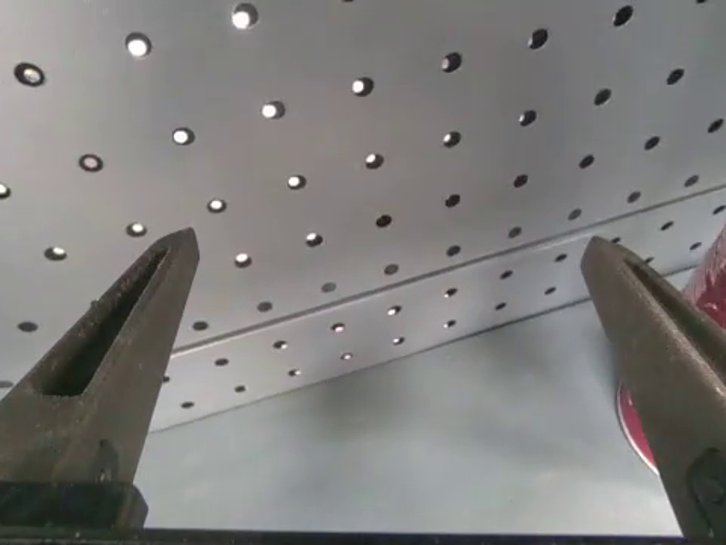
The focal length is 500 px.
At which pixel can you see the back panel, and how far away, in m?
[321,152], 0.140 m

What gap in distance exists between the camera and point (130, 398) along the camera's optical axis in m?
0.089

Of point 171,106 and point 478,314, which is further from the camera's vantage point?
point 478,314

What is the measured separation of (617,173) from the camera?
181 mm

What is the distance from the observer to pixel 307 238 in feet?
0.545

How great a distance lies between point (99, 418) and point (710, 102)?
19.9cm

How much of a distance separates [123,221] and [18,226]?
0.026 meters

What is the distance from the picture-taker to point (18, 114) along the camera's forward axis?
4.34 inches

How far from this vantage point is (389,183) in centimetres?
15.5

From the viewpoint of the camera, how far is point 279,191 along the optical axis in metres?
0.145

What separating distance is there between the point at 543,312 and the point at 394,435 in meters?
0.094

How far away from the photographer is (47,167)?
0.397 feet

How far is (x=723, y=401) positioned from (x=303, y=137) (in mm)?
109

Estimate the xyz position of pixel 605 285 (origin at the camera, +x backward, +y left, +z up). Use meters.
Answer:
(-0.116, -0.056, -0.003)

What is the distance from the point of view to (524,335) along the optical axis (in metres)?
0.234

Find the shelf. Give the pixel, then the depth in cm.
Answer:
(442, 439), 20.9 cm

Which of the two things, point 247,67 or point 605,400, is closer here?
point 247,67

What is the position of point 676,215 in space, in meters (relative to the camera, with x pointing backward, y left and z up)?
(-0.210, -0.132, 0.024)

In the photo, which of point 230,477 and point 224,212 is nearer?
point 224,212
